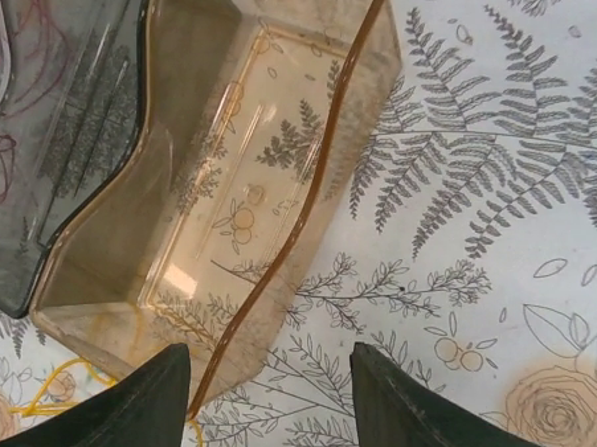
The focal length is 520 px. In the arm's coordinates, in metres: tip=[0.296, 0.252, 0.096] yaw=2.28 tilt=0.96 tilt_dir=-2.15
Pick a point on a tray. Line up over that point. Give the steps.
Tray: pixel (192, 250)
Going straight down, the gripper lands at: (339, 339)
Gap right in the picture ≈ -0.070 m
Gap up in the picture ≈ 0.041 m
Picture right, in the arm's axes = (cos(yaw), sin(yaw)) = (cos(2.28), sin(2.28)) = (-0.651, 0.759)
Picture up, in the arm's axes = (-sin(yaw), cos(yaw)) = (-0.759, -0.651)
Move = gap right × picture right + gap up × picture up = -0.070 × (-0.651, 0.759) + 0.041 × (-0.759, -0.651) = (0.014, -0.080) m
Target = tip + move = (0.296, 0.252) + (0.014, -0.080) = (0.310, 0.172) m
Distance to move = √(0.014² + (-0.080)²) = 0.081 m
Lined up to begin with (within 0.02 m)? 0.081 ≥ 0.02, so no
